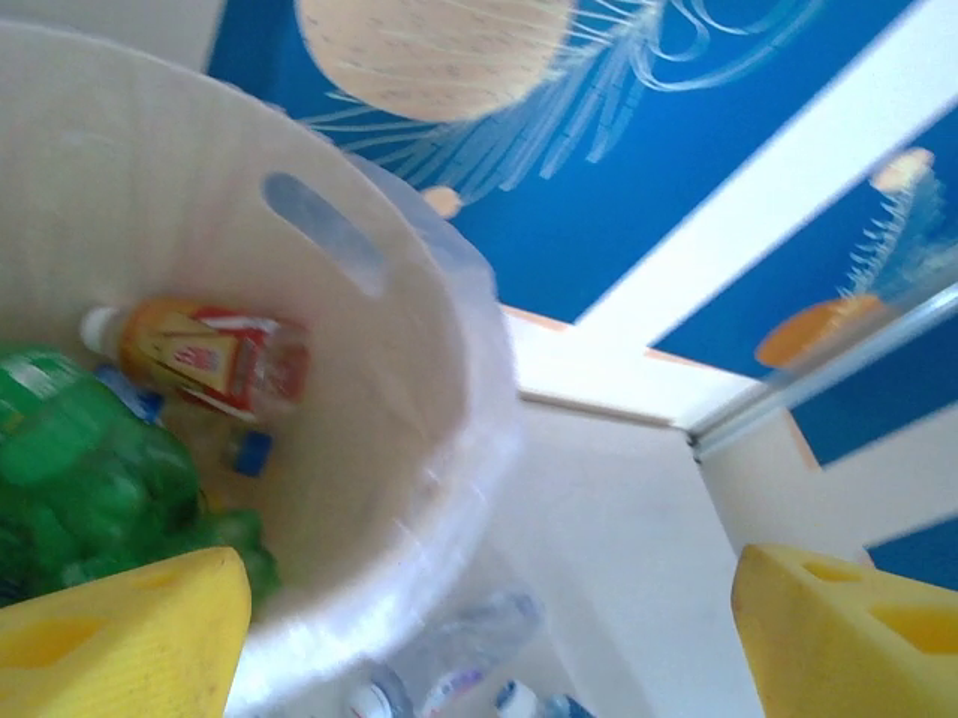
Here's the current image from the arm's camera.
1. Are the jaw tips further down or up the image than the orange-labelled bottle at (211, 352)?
Down.
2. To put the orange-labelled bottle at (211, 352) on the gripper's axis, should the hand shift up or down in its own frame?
Down.
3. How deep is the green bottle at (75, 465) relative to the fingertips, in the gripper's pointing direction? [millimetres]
147 millimetres.
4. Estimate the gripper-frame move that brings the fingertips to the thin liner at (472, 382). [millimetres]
6 millimetres left, 48 millimetres down, 156 millimetres forward.
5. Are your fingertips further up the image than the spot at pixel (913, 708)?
Yes.
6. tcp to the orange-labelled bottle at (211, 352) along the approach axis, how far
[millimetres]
219 millimetres.
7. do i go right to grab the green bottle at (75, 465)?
No.
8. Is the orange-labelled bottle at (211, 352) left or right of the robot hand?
Left.
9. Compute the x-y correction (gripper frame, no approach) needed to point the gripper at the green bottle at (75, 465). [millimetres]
187 millimetres left, 87 millimetres down.
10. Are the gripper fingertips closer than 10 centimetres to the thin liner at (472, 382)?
No.
